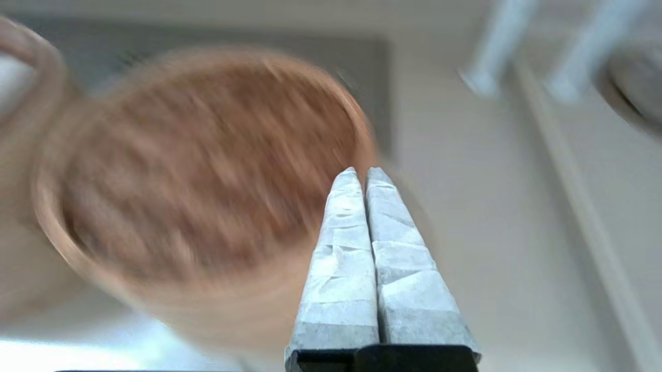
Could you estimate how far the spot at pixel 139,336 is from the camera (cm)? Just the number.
35
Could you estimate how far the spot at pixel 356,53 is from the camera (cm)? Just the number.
62
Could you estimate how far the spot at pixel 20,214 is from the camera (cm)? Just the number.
29
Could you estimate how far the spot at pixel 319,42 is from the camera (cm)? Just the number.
64
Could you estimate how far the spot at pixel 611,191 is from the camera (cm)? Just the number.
47
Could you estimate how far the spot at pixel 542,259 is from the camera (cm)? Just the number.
40
